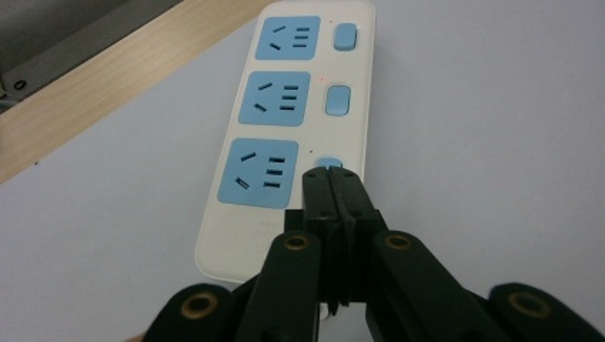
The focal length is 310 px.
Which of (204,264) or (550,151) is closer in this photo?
(204,264)

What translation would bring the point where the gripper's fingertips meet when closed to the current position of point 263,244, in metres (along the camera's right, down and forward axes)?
(-0.026, 0.024, 0.019)

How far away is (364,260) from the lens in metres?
0.08

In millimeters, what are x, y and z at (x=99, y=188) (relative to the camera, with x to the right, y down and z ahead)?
(-127, 11, 193)

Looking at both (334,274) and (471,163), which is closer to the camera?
(334,274)

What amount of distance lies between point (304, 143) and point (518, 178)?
0.379ft

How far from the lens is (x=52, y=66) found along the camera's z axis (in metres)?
1.33

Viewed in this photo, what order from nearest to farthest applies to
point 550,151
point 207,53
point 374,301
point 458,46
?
point 374,301
point 550,151
point 458,46
point 207,53

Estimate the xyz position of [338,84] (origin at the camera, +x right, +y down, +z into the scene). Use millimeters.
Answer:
(19, -45, 161)

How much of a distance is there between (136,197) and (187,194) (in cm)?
3.3

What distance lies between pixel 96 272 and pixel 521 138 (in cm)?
24.8

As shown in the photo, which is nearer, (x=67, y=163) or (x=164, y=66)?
(x=67, y=163)

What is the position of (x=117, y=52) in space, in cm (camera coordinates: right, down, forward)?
(-16.7, -10.8, 27.8)

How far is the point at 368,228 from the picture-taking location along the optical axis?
7.9 centimetres

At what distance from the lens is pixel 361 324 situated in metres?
0.14

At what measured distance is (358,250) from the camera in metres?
0.08

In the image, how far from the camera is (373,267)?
0.238 feet

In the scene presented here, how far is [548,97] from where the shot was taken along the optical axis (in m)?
0.18

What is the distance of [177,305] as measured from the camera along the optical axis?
5.7cm

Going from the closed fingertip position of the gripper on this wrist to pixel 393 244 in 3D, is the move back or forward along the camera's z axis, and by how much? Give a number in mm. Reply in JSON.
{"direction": "back", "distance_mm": 41}

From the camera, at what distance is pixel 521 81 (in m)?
0.19

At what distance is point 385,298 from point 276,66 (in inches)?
5.49

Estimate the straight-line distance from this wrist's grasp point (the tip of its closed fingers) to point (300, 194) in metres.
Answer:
0.03

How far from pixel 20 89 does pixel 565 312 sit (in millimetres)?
1788

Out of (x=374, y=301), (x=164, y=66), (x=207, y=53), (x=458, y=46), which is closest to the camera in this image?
(x=374, y=301)

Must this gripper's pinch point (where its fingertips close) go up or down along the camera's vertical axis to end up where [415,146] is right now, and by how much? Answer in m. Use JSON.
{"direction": "up", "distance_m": 0.022}

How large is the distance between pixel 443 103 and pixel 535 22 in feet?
0.30
